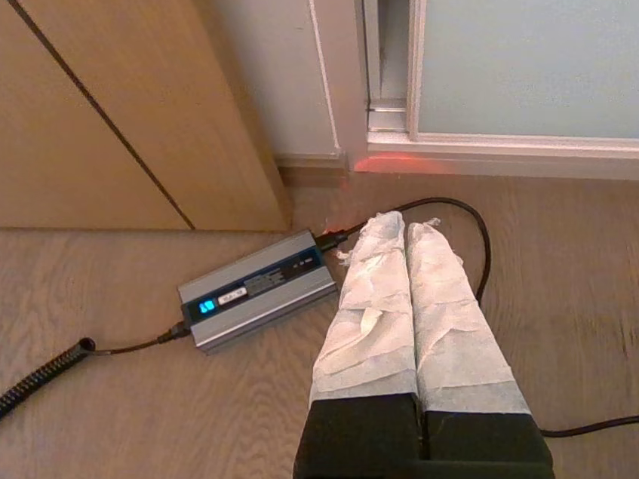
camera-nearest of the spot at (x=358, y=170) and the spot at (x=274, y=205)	the spot at (x=274, y=205)
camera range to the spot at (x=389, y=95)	831mm
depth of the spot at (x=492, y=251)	780mm
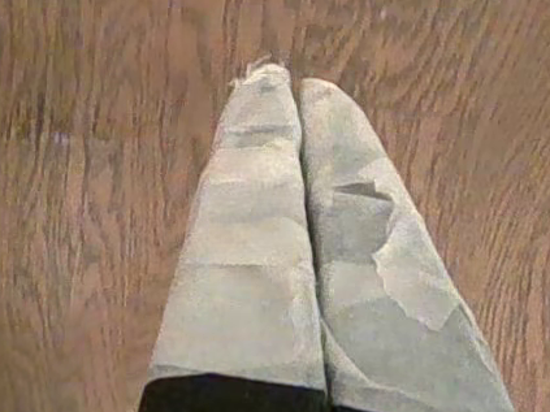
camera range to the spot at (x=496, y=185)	625mm
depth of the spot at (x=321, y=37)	603mm
